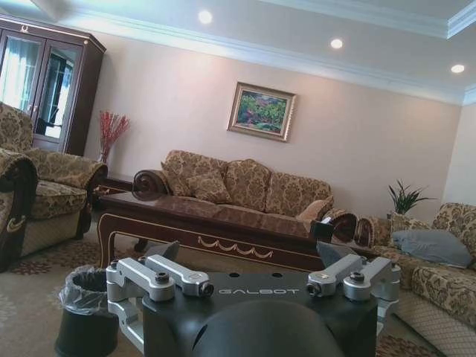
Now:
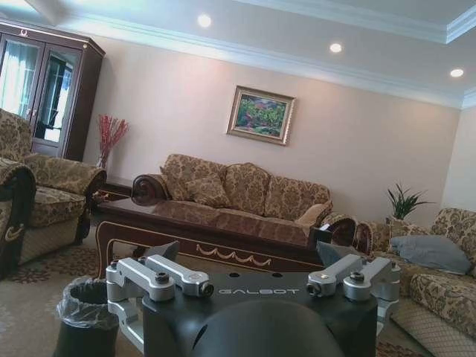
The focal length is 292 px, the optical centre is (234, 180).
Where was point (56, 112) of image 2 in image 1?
[56, 109]
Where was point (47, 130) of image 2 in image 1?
[47, 127]
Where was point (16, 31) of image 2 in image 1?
[17, 27]
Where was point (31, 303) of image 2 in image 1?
[33, 293]
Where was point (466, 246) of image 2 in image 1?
[468, 240]
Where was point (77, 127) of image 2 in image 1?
[78, 123]
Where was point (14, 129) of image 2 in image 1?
[15, 123]
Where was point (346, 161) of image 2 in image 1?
[347, 157]
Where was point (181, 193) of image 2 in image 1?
[182, 188]
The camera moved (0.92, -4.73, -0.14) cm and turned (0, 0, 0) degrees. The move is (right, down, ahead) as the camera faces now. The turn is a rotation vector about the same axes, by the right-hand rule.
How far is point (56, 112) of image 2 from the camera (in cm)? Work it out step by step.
Match in image 1: (56, 109)
Lens distortion: small
Without the rotation = (56, 109) rotated by (0, 0, 0) degrees = (56, 109)
Parallax in y = 109 - 112 = -3 px, too small to triangulate
Estimated depth: about 349.3 cm
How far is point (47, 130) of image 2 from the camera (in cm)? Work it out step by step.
Match in image 1: (47, 127)
Lens distortion: small
Without the rotation = (47, 127) rotated by (0, 0, 0) degrees = (47, 127)
Parallax in y = 127 - 130 = -3 px, too small to triangulate
Estimated depth: about 350.7 cm
